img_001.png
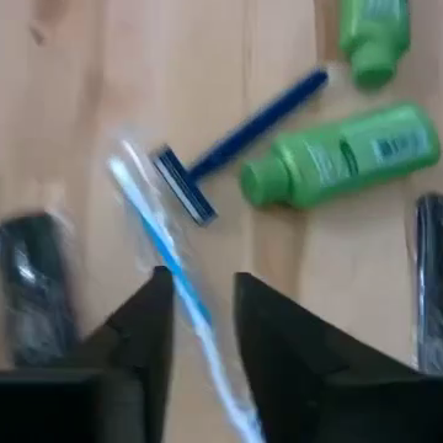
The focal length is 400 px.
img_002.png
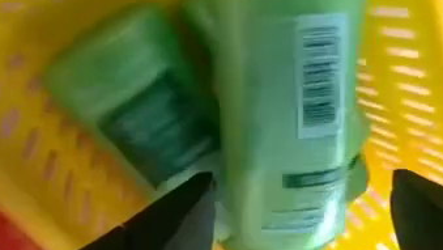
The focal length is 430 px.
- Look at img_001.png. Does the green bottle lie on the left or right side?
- right
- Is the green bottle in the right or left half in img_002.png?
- left
